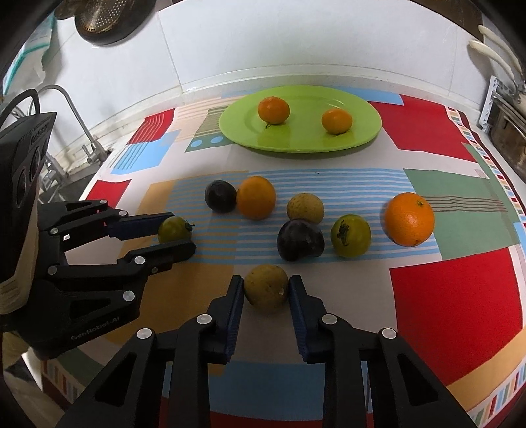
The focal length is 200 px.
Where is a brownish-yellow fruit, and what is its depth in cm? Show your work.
Location: (267, 281)
Edge pixels: (266, 264), (266, 313)
Span in pixels = 313 − 264 = 49 px
Physical span ≈ 2.8 cm
Distance = focal length × physical span ÷ span in pixels = 200 × 2.8 ÷ 49 = 11.4 cm
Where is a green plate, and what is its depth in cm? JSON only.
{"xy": [302, 134], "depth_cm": 21.9}
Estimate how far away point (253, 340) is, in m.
0.11
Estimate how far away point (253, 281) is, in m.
0.11
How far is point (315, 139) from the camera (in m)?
0.20
